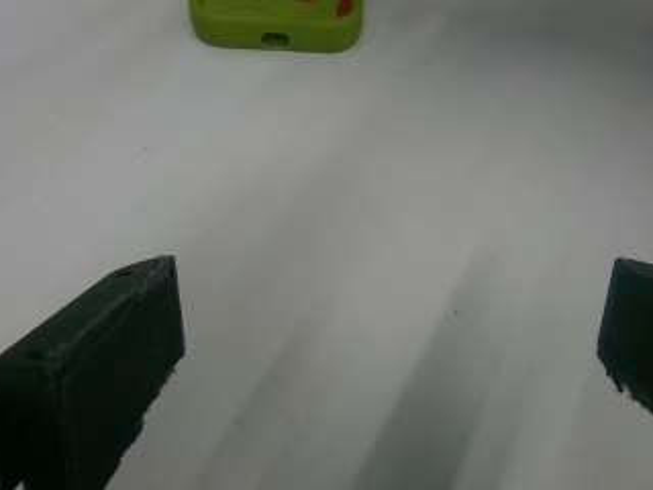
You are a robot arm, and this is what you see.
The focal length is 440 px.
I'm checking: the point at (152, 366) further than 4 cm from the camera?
Yes
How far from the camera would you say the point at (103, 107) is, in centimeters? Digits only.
17.7
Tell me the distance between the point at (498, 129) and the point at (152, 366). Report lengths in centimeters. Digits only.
15.6
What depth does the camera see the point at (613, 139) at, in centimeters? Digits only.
17.6
